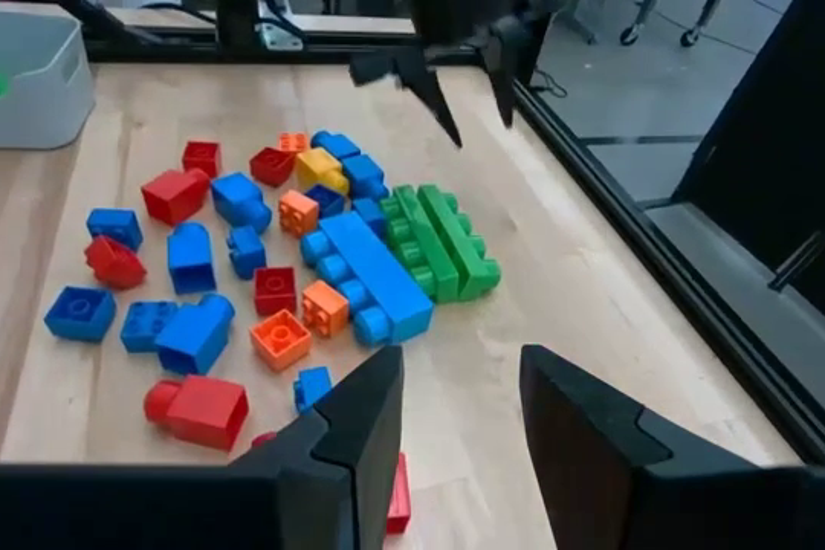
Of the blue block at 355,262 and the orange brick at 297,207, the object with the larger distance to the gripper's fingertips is the orange brick.
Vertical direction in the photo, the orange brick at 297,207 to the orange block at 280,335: down.
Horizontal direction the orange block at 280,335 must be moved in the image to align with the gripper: right.
